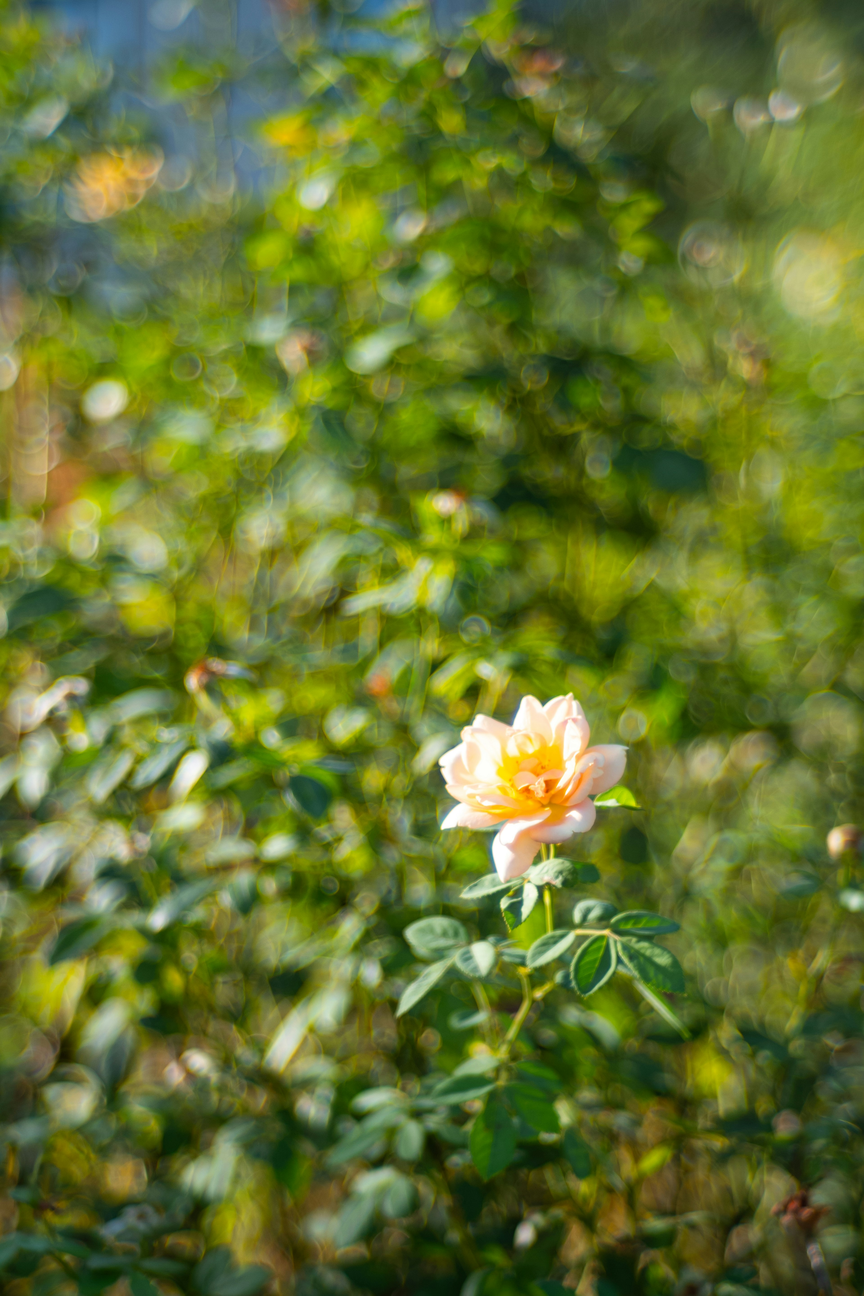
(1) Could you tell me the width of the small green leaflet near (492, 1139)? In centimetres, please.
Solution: Roughly 2.1 cm
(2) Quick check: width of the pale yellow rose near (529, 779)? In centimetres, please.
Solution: Roughly 7.4 cm
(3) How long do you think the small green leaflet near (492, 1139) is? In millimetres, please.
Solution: Roughly 40 mm
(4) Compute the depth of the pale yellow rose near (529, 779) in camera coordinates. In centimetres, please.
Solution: Roughly 55.7 cm
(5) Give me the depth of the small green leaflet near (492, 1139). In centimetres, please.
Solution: Roughly 62.2 cm
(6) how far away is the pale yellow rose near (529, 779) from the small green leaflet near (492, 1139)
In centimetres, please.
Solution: Roughly 18.9 cm
